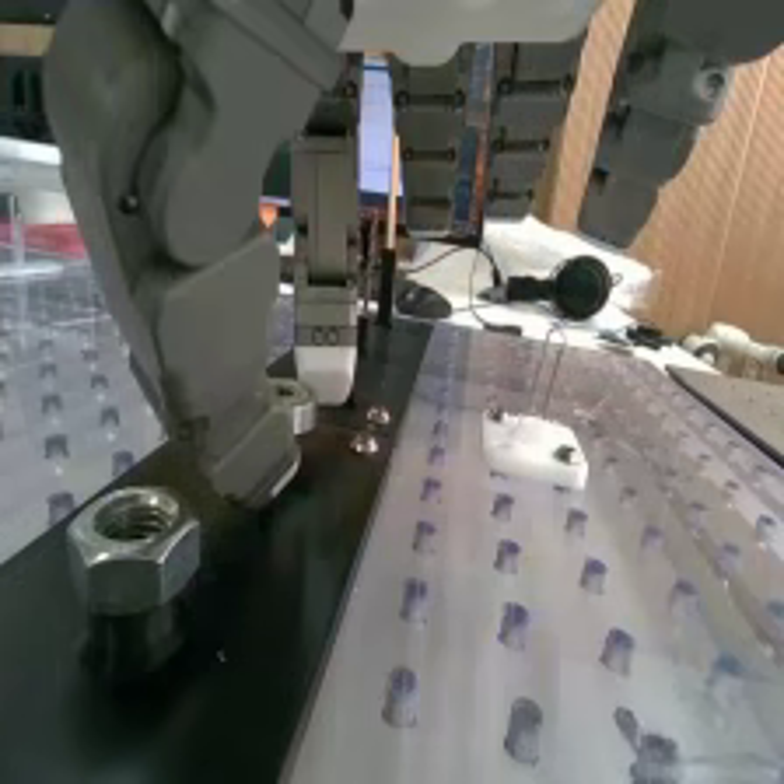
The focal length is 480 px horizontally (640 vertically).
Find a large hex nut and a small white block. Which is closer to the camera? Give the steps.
Large hex nut: at (138, 544), depth ≈ 7.7 cm
Small white block: at (533, 449), depth ≈ 18.1 cm
Compare the depths: 7.7 < 18.1
Answer: large hex nut
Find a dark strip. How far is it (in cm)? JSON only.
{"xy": [264, 596], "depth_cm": 10.1}
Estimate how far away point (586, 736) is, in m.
0.09
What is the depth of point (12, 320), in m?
0.26
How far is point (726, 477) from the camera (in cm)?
20.5
